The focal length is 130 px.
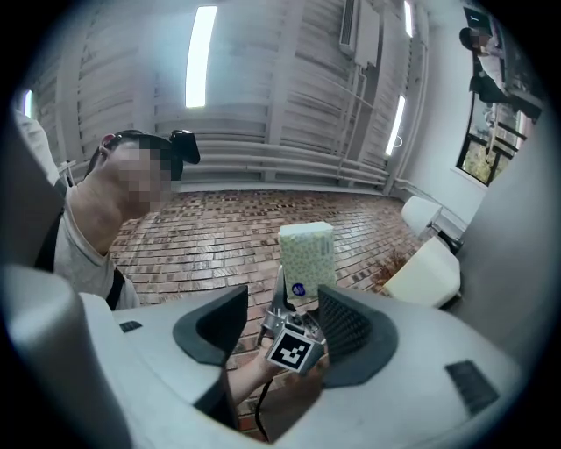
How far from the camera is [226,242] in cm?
76.0

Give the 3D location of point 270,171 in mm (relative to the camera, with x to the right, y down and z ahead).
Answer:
(-147, -690, 1707)

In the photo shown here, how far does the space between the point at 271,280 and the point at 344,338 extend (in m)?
0.59

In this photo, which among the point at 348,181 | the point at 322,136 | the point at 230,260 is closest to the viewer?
the point at 230,260

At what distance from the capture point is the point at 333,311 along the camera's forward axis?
71 millimetres

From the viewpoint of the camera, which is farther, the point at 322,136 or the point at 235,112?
the point at 322,136

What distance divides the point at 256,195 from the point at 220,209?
0.45 m

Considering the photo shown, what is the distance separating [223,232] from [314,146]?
76.23 inches

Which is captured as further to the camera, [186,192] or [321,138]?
[321,138]

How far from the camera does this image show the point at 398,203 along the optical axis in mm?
2360

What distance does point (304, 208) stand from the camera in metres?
1.30

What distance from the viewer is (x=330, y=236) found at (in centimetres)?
17.8

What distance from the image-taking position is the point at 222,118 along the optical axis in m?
1.32

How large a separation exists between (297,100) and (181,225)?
205.1 cm

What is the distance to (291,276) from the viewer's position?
19.6 centimetres

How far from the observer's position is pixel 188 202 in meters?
1.05

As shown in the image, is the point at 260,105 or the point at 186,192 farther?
the point at 260,105

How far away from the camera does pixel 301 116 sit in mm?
1596

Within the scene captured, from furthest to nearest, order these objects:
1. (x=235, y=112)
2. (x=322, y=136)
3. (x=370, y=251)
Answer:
(x=322, y=136) → (x=235, y=112) → (x=370, y=251)

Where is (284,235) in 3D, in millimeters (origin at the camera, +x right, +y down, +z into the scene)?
(4, 18, 185)

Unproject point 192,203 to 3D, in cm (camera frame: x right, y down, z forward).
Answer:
(-79.5, -17.6, 104.8)

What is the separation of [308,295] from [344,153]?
260.3cm

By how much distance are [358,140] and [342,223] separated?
1.75 m
